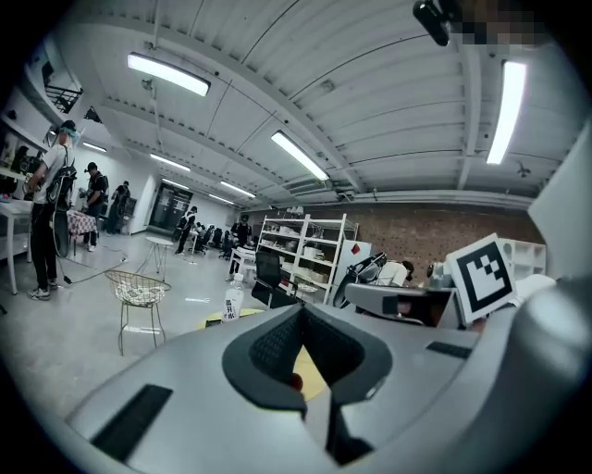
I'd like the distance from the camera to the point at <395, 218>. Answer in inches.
About 97.7in

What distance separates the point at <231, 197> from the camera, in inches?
About 195.2in

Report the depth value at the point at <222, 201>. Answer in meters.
About 5.012m

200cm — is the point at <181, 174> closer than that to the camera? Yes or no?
No

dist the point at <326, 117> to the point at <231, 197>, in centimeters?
About 452.7cm

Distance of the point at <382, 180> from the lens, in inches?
About 99.6in

